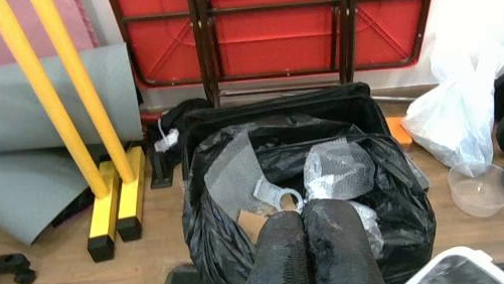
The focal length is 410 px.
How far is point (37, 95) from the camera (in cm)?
90.2
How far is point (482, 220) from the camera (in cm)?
106.0
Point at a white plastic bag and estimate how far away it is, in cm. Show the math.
Position in the image: (450, 120)
Edges: (444, 163), (462, 50)
Size in the image = √((462 - 444)² + (163 - 50)²) = 114 px
Actual size ≈ 32.3 cm
Depth = focal length · actual size / size in the image = 410 · 32.3 / 114 = 116.2 cm
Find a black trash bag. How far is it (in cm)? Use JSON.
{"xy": [221, 251], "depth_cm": 77.5}
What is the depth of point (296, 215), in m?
0.101
